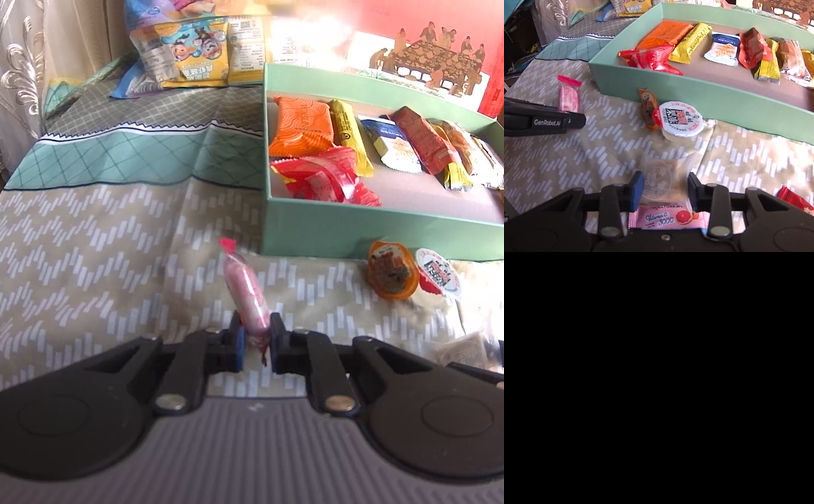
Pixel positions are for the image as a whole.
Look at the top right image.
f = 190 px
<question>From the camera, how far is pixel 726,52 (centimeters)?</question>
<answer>About 26.2 cm.</answer>
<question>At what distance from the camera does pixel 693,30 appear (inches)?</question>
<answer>That's 11.7 in.</answer>
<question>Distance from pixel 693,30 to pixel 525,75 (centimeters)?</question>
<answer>38.2 cm or so.</answer>
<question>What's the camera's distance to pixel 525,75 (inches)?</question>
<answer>Close to 13.9 in.</answer>
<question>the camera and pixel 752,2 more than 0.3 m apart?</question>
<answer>yes</answer>
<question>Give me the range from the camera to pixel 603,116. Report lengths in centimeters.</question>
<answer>Around 24.0 cm.</answer>
